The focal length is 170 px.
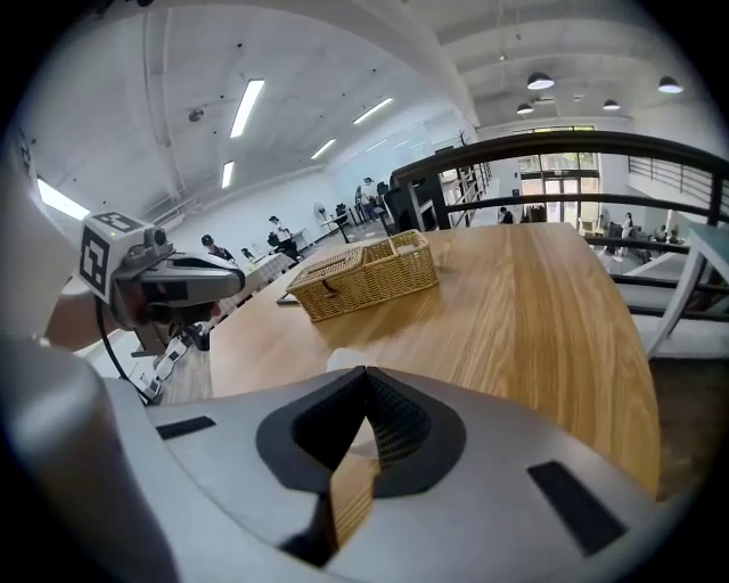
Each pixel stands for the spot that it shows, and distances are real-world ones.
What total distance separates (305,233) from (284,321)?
716.5cm

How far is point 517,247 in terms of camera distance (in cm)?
33.9

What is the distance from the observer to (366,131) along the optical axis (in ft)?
15.273

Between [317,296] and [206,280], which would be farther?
[317,296]

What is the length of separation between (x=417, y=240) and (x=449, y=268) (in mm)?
99

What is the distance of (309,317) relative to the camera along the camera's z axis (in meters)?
0.400

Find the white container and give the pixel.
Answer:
(340, 361)

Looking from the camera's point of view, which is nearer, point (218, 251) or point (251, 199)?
point (218, 251)

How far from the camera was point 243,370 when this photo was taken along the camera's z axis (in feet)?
1.126

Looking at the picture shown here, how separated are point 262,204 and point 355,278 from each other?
23.655ft

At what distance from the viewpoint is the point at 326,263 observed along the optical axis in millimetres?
414

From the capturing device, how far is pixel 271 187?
561.1 centimetres

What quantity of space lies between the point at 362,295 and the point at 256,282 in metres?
2.077

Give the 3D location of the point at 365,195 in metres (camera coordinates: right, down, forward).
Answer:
(-0.038, -3.266, 5.746)

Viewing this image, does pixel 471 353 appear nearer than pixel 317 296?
Yes

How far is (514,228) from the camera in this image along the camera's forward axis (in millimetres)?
416

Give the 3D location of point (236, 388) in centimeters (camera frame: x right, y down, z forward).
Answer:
(-29.0, 22.9, 29.8)

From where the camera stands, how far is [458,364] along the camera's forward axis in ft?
0.648
